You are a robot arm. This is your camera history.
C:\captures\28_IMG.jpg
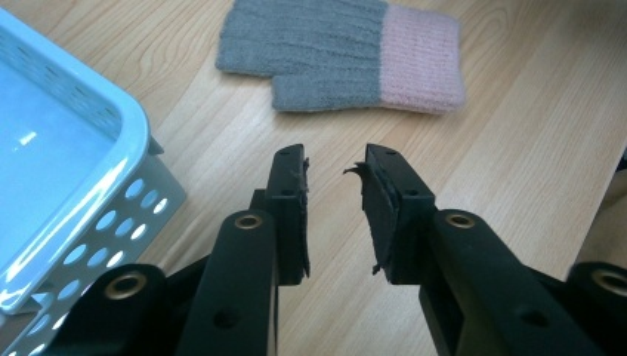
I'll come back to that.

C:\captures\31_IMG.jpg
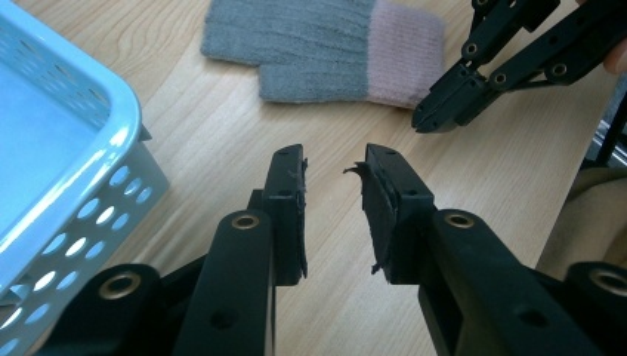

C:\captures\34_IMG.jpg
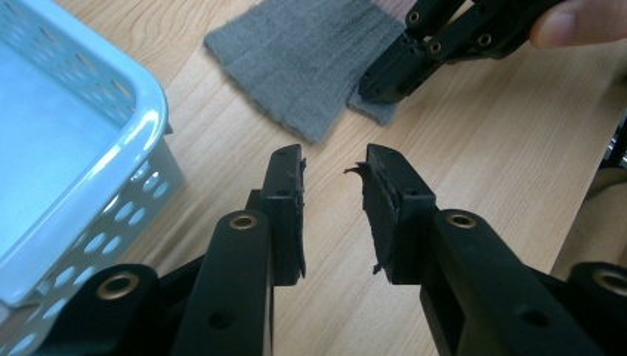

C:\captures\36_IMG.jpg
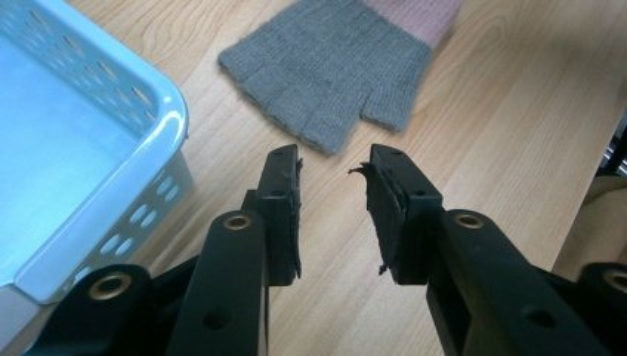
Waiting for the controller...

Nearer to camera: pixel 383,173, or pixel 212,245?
pixel 212,245

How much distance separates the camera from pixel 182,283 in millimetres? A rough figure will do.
70

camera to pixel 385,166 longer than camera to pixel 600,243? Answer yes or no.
no

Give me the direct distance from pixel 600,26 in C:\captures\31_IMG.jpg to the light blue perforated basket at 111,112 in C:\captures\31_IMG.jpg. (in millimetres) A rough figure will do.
178

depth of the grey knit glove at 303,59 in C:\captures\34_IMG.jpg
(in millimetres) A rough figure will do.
201

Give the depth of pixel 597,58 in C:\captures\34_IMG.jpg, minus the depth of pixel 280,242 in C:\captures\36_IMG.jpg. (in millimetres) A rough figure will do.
164

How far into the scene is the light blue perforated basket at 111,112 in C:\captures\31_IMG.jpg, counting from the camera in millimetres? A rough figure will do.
94

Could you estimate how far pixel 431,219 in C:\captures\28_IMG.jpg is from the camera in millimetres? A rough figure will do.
76

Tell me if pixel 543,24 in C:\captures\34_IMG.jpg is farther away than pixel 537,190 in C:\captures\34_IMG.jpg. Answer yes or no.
no

